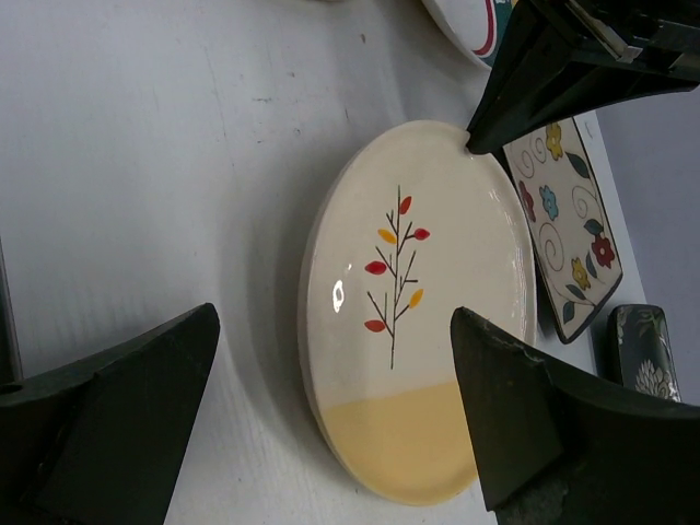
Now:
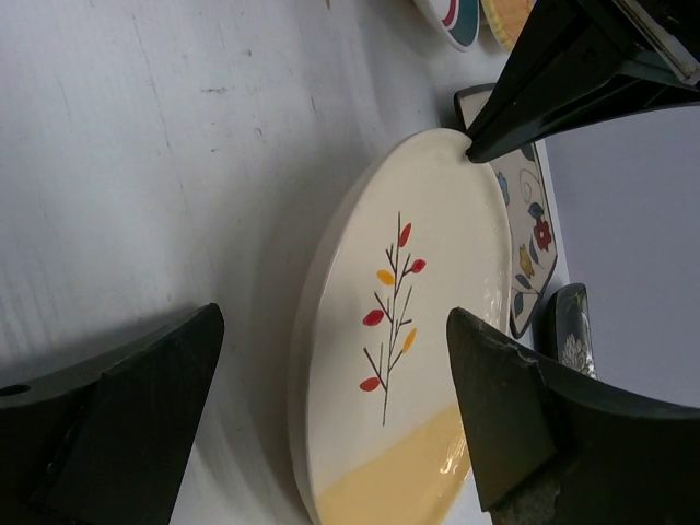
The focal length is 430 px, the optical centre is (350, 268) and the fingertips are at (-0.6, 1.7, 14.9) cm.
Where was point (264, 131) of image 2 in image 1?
[301, 131]
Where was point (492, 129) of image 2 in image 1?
[484, 122]
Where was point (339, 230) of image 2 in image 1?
[332, 190]
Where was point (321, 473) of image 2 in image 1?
[325, 392]
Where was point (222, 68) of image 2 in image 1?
[270, 85]
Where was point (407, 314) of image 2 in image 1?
[412, 274]
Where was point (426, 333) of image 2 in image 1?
[433, 296]
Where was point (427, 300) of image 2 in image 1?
[432, 266]
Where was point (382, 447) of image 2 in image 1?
[391, 390]
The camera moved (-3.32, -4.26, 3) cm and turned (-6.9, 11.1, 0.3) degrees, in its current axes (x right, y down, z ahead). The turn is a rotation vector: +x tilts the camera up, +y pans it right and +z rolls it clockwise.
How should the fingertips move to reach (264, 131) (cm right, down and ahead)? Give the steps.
In image 1: (301, 131)
Lens distortion: small
Without the rotation = (301, 131) rotated by (6.9, -11.1, -0.3) degrees = (208, 64)
Disparity in y = 64 - 131 = -67 px
Pixels from centre = 64 - 268 = -204 px
Depth = (focal length * move down - pixels from centre * move ahead) / disparity = (430 * (-4.26) - (-204) * 3) / (-67) = (-1831.8 - (-612)) / (-67) = -1219.8 / (-67) = 18.2 cm
Right of the camera = (x - centre x) * depth / focal length = (264 - 350) * 18.2 / 430 = -3.6 cm
Down from the camera = (y - centre y) * depth / focal length = (131 - 268) * 18.2 / 430 = -5.8 cm
Offset = (right, down, depth) - fingertips = (-3.6, -5.8, 18.2) - (-0.6, 1.7, 14.9) = (-3.0, -7.5, 3.3) cm
Between the fingers? no
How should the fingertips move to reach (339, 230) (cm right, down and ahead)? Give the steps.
In image 1: (332, 190)
Lens distortion: small
Without the rotation = (332, 190) rotated by (6.9, -11.1, -0.3) degrees = (244, 132)
Disparity in y = 132 - 230 = -98 px
Pixels from centre = 132 - 268 = -136 px
Depth = (focal length * move down - pixels from centre * move ahead) / disparity = (430 * (-4.26) - (-136) * 3) / (-98) = (-1831.8 - (-408)) / (-98) = -1423.8 / (-98) = 14.5 cm
Right of the camera = (x - centre x) * depth / focal length = (339 - 350) * 14.5 / 430 = -0.4 cm
Down from the camera = (y - centre y) * depth / focal length = (230 - 268) * 14.5 / 430 = -1.3 cm
Offset = (right, down, depth) - fingertips = (-0.4, -1.3, 14.5) - (-0.6, 1.7, 14.9) = (0.2, -3.0, -0.4) cm
Between the fingers? no
